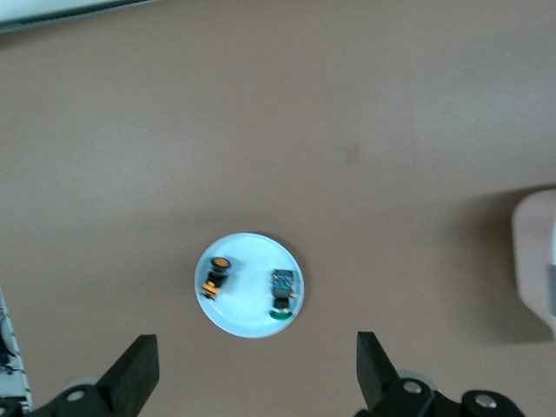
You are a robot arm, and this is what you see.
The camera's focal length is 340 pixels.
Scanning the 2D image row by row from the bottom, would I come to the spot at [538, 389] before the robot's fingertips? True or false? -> true
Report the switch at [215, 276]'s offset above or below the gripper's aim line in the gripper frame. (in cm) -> 7.7 centimetres down
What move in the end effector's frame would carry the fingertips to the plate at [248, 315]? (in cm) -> 4.8 centimetres left, then 15.7 centimetres down, then 41.6 centimetres forward
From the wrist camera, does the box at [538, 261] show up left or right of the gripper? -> right
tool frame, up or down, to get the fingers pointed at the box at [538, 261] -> down
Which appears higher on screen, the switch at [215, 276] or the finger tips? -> the switch at [215, 276]
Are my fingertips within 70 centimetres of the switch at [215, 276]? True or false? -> true
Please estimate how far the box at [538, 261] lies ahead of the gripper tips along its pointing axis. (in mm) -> 272 millimetres
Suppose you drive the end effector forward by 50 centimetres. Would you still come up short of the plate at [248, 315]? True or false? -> false
